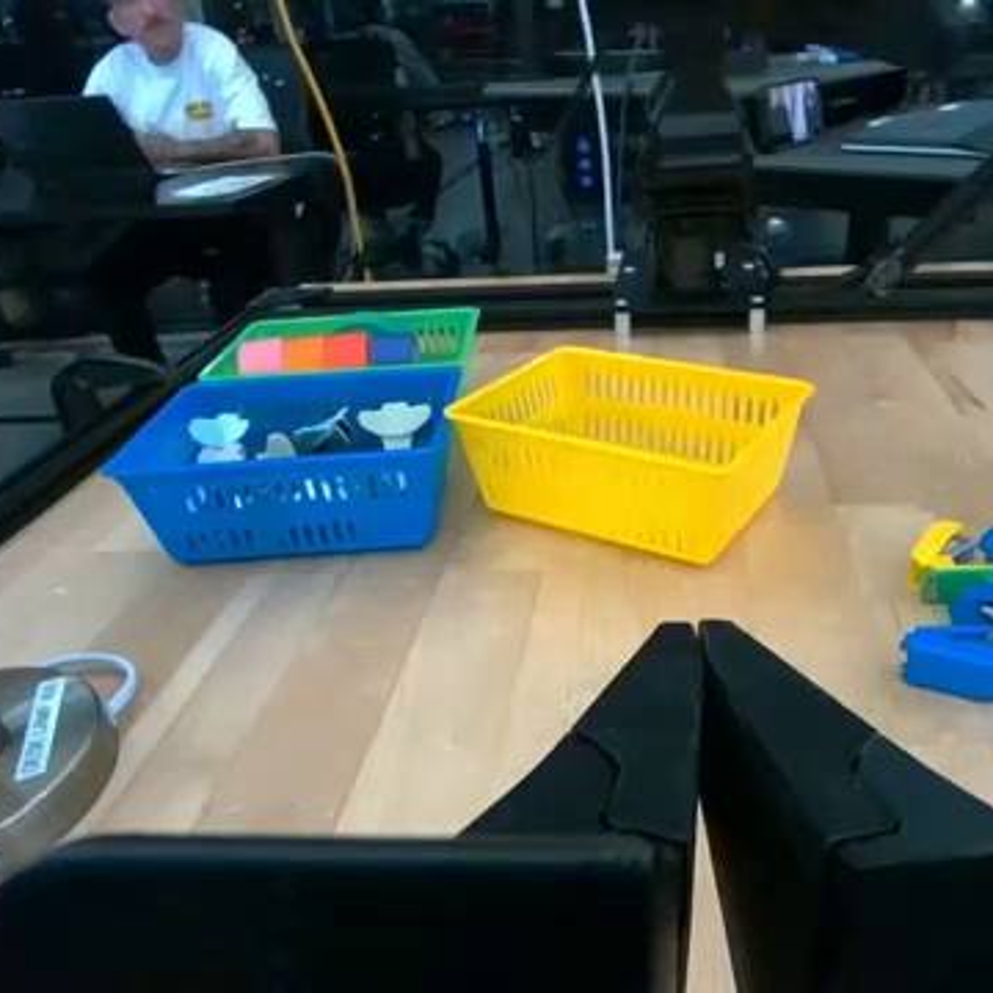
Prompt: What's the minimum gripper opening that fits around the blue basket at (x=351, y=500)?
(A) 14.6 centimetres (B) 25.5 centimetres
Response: (A)

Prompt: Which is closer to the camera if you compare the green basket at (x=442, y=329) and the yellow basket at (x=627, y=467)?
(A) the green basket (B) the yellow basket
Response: (B)

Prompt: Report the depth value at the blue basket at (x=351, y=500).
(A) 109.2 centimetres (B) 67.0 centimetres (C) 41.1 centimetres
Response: (C)

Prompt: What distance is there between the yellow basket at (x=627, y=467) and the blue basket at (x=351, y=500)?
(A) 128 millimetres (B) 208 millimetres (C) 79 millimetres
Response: (A)

